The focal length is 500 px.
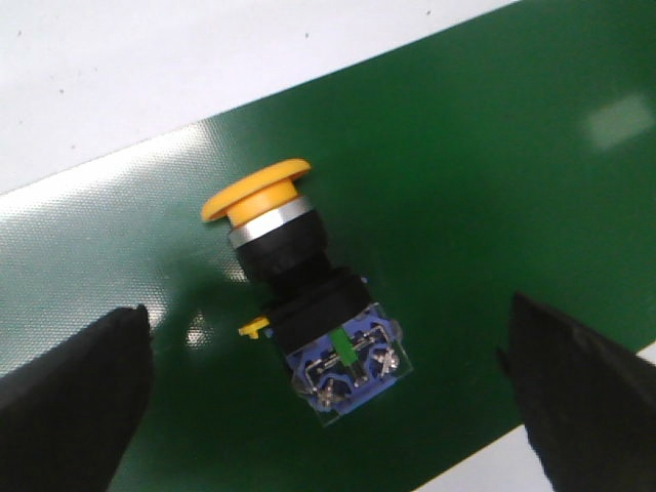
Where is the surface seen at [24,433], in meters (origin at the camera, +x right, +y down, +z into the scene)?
(-0.040, 0.027, 0.066)

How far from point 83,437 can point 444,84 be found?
0.542 feet

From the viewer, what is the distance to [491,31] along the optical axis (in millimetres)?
200

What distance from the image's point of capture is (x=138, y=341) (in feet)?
0.313

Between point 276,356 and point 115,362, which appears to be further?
point 276,356

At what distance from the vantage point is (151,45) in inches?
8.50

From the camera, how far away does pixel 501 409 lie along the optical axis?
0.613 ft

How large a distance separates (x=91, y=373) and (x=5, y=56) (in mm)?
181

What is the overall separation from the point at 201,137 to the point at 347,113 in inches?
2.07

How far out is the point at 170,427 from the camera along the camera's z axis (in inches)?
6.37

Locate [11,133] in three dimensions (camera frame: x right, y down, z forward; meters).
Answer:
(-0.126, -0.035, 0.201)

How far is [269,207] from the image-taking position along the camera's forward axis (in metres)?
0.149

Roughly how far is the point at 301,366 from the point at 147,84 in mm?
135

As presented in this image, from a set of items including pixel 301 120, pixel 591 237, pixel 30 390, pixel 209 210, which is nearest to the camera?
pixel 30 390

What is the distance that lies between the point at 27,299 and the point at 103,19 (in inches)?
4.91

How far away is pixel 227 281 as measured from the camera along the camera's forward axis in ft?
0.548

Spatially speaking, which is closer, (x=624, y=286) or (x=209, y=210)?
(x=209, y=210)

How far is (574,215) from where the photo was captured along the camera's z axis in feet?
0.656

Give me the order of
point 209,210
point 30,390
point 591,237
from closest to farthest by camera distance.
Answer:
point 30,390
point 209,210
point 591,237

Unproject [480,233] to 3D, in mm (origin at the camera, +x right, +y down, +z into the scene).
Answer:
(57, 4, 191)

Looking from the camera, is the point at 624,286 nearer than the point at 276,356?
No

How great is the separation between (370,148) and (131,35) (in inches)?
4.59

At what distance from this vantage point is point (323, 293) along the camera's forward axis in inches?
5.77
